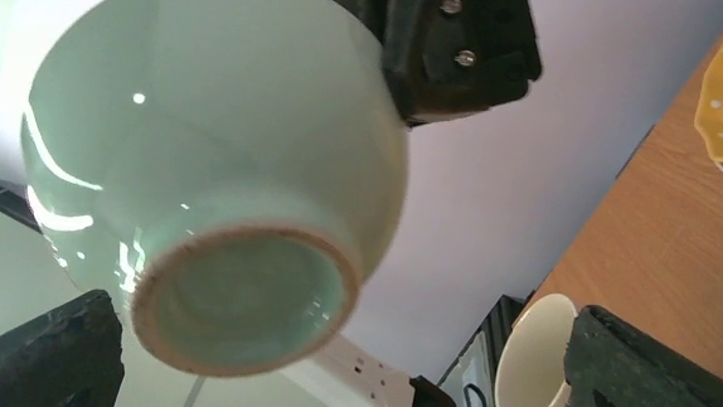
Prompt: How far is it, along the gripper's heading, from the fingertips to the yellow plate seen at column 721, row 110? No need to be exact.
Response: 0.29 m

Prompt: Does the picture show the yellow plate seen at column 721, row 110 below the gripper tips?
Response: no

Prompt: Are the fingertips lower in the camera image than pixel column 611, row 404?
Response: no

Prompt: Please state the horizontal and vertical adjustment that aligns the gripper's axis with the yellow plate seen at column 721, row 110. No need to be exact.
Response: 0.29 m right and 0.08 m down

